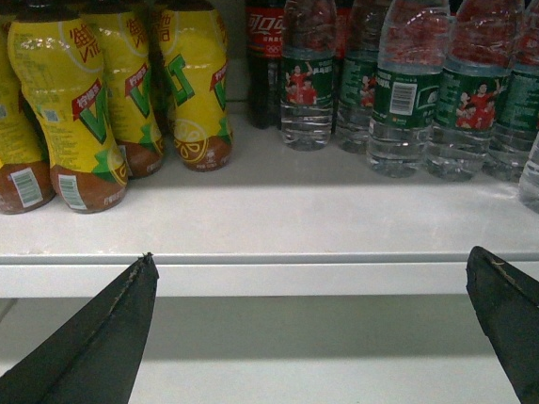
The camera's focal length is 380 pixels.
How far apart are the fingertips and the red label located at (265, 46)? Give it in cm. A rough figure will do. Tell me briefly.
The red label located at (265, 46) lies roughly 42 centimeters from the fingertips.
